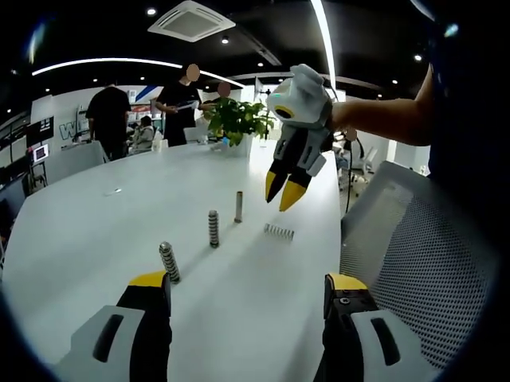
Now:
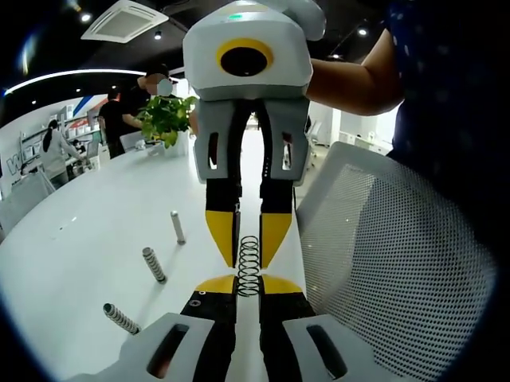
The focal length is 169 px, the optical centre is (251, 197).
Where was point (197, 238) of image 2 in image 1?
[250, 222]
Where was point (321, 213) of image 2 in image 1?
[363, 222]
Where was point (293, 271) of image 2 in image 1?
[330, 264]
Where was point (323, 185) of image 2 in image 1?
[368, 198]
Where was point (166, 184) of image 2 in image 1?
[228, 176]
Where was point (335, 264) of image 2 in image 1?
[367, 265]
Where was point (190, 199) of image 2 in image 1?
[250, 191]
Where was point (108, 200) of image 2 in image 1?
[169, 177]
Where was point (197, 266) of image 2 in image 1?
[248, 241]
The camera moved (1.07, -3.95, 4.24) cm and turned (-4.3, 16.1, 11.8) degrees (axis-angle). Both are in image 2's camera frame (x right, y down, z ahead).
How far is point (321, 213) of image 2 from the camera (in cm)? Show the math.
Match in image 1: (363, 222)
Lens distortion: too large to triangulate
Depth by eye: about 28.1 cm
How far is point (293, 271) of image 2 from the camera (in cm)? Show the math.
Match in image 1: (330, 264)
Lens distortion: too large to triangulate
Depth by eye: about 21.2 cm
